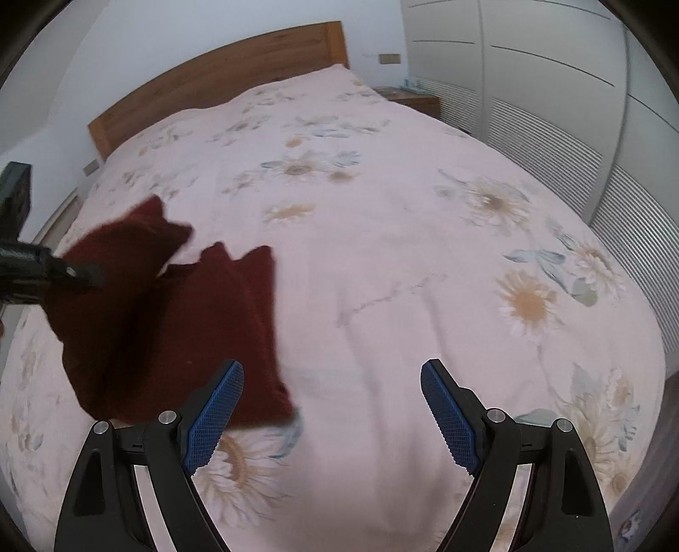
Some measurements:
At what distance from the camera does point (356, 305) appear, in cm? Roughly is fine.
It's about 27 cm away.
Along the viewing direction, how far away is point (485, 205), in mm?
Maybe 347 mm.
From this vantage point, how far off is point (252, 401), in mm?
215 mm or so.
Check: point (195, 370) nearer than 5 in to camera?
nope
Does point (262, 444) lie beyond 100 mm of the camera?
yep
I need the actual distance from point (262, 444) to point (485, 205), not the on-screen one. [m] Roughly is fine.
~0.43 m
